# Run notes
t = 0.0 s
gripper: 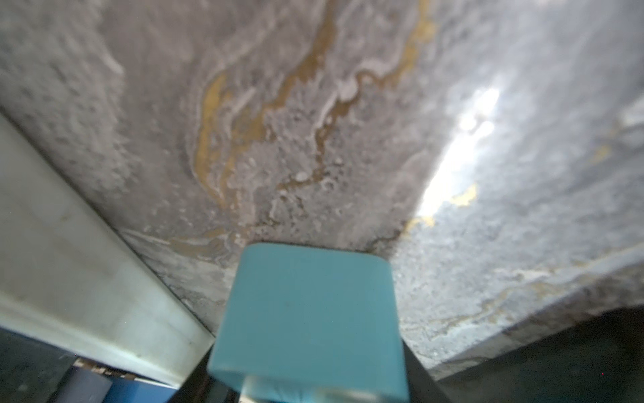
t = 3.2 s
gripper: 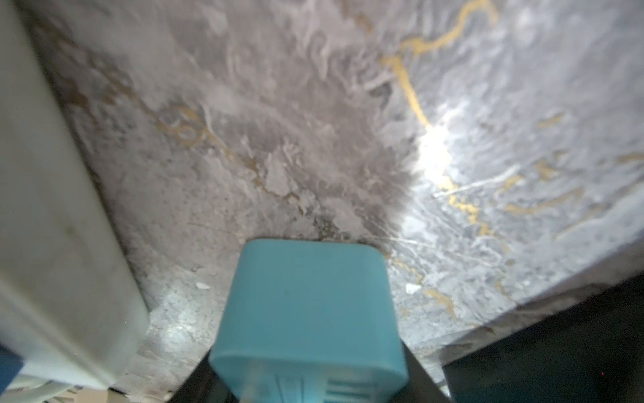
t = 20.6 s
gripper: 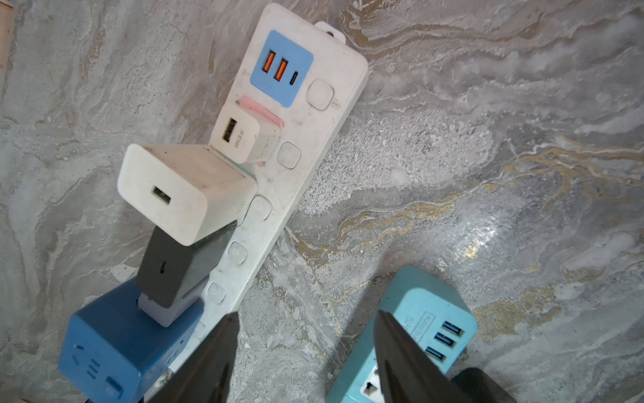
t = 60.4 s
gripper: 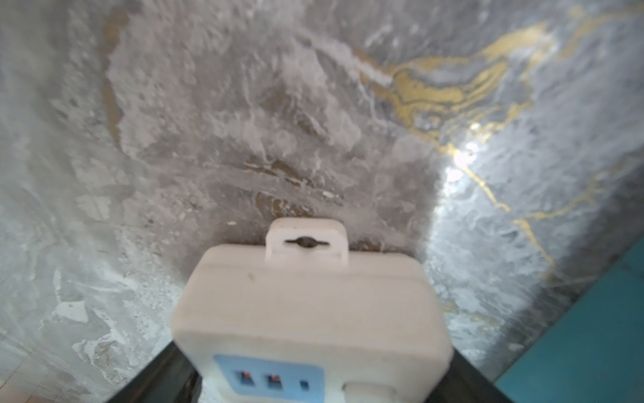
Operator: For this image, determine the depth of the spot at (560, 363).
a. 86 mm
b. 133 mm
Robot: a
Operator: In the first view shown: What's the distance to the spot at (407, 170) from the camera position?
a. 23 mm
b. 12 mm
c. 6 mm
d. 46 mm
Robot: d
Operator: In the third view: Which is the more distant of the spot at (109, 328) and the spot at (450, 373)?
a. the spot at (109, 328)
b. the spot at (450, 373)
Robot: b
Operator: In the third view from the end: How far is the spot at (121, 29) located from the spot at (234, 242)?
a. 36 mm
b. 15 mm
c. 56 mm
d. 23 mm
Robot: c
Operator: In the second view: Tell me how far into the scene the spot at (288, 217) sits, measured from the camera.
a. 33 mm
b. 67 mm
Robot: b
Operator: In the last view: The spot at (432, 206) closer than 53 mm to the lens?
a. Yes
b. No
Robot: b
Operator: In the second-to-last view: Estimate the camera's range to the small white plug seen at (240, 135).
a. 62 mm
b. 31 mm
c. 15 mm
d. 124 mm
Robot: d
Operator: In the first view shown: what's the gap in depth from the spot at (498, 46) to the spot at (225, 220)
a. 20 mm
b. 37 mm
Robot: b
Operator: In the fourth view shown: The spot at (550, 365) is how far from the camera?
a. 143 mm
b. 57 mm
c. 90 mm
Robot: c
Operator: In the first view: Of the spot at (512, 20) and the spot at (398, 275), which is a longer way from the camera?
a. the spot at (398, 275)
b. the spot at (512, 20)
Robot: a
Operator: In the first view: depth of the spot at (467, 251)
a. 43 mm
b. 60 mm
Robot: b
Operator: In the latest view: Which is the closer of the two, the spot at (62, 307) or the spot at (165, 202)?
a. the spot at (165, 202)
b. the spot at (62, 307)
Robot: a
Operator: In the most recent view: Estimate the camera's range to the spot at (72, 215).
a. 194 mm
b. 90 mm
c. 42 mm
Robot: b
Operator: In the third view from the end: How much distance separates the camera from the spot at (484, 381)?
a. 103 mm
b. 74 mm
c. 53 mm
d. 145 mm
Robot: a
